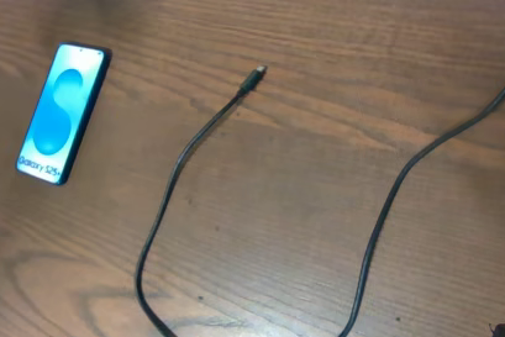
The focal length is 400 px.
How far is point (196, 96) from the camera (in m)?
0.402
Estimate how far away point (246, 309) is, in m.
0.356
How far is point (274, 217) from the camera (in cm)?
35.9
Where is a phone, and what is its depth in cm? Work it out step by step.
Location: (80, 63)
Edge pixels: (38, 178), (86, 46)
Size in pixels = sqrt((86 - 38)^2 + (178 - 46)^2) = 140 px
Real size ≈ 15.7 cm
Distance from the camera = focal length * real size / size in pixels = 400 * 15.7 / 140 = 44.9 cm
